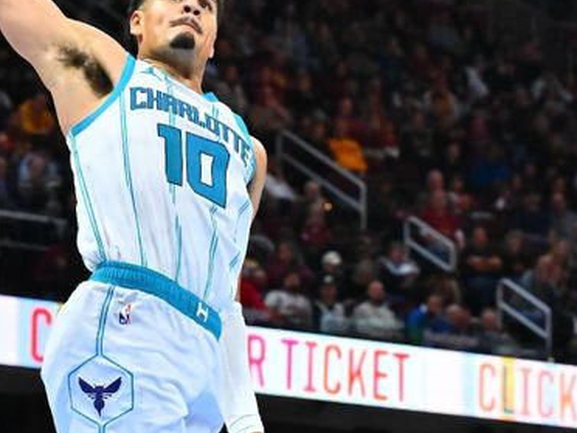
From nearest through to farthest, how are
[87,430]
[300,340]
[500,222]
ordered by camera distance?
[87,430] < [300,340] < [500,222]

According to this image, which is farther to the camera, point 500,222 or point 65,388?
point 500,222

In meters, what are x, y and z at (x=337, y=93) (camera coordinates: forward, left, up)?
(27.71, -0.56, 1.41)

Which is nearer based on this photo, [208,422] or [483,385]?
[208,422]

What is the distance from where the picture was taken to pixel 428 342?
23.2 metres

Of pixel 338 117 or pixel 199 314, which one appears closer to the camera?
pixel 199 314

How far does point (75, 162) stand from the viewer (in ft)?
21.7

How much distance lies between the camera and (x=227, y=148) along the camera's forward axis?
685 cm

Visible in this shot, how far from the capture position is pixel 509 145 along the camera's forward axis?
28.7m

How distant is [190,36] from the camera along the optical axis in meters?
6.79

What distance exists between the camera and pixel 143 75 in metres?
6.71

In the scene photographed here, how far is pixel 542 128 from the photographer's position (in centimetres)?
2921

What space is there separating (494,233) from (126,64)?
64.4ft

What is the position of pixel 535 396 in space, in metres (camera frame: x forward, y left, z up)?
(23.90, -2.44, -1.77)

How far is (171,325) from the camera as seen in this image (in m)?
6.57

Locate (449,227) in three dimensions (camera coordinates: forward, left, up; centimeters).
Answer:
(2542, -168, -11)

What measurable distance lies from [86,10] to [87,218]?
20.8 meters

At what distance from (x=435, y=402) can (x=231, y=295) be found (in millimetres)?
16428

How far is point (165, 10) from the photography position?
22.3 ft

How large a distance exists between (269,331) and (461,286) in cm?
358

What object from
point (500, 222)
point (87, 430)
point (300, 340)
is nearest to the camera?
point (87, 430)

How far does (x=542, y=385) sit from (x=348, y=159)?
3.84 meters

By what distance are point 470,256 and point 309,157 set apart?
96.0 inches
